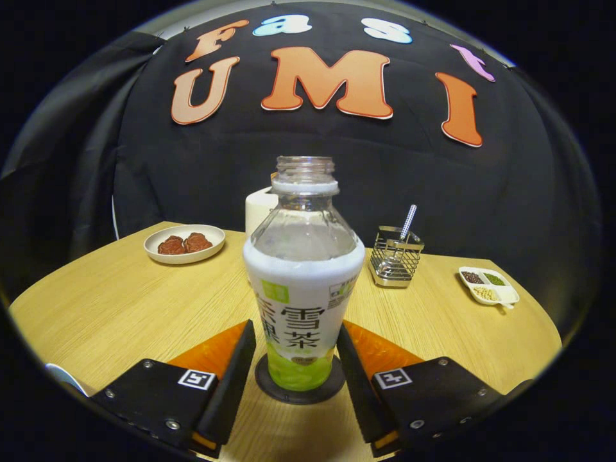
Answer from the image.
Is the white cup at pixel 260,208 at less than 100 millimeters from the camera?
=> nope
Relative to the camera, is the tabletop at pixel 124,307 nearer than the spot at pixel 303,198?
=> nope
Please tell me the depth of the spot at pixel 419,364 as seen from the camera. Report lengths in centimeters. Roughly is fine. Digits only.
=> 7
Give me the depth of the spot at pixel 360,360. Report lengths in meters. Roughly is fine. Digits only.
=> 0.09
